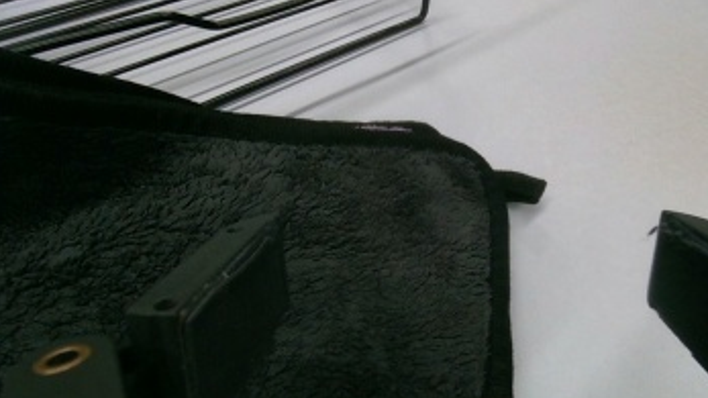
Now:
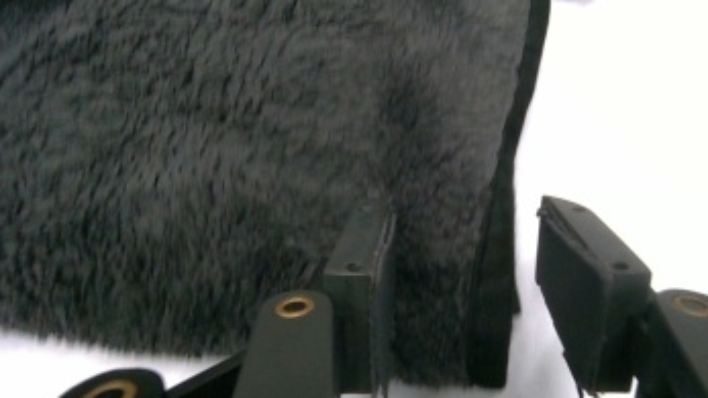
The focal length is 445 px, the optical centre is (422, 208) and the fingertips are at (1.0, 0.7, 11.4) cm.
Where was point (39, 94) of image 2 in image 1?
[17, 323]
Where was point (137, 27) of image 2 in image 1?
[130, 248]
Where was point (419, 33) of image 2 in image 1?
[398, 251]
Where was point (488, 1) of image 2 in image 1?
[455, 223]
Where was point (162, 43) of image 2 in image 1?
[151, 262]
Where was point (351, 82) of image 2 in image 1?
[335, 299]
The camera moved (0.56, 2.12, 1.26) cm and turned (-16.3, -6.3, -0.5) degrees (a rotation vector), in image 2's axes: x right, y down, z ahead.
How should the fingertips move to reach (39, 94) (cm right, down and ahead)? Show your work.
Same point in image 1: (17, 323)
Lens distortion: small
With the camera's turn undone = (17, 323) rotated by (16.3, 6.3, 0.5) degrees = (108, 187)
Parallax in y = 187 - 94 = 93 px
Pixels from centre = 187 - 208 = -21 px
Depth = (focal length * move down - pixels from centre * move ahead) / parallax = (445 * 2.12 - (-21) * 1.26) / 93 = (943.4 - (-26.46)) / 93 = 969.86 / 93 = 10.4 cm
Right of the camera ≈ -9.1 cm
Down from the camera ≈ -2.7 cm
From the fingertips = (right, down, depth) - fingertips = (-9.1, -2.7, 10.4) - (1.0, 0.7, 11.4) = (-10.1, -3.4, -1.0) cm
Is that point where the fingertips would close? no
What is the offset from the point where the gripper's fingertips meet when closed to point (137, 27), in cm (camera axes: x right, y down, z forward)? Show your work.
Same point in image 1: (130, 248)
Lens distortion: small
With the camera's turn undone = (130, 248) rotated by (16.3, 6.3, 0.5) degrees = (192, 119)
Parallax in y = 119 - 27 = 92 px
Pixels from centre = 119 - 208 = -89 px
Depth = (focal length * move down - pixels from centre * move ahead) / parallax = (445 * 2.12 - (-89) * 1.26) / 92 = (943.4 - (-112.14)) / 92 = 1055.54 / 92 = 11.5 cm
Right of the camera = (x - centre x) * depth / focal length = (137 - 422) * 11.5 / 445 = -7.4 cm
Down from the camera = (y - centre y) * depth / focal length = (27 - 208) * 11.5 / 445 = -4.7 cm
From the fingertips = (right, down, depth) - fingertips = (-7.4, -4.7, 11.5) - (1.0, 0.7, 11.4) = (-8.4, -5.4, 0.1) cm
Is that point where the fingertips would close? no
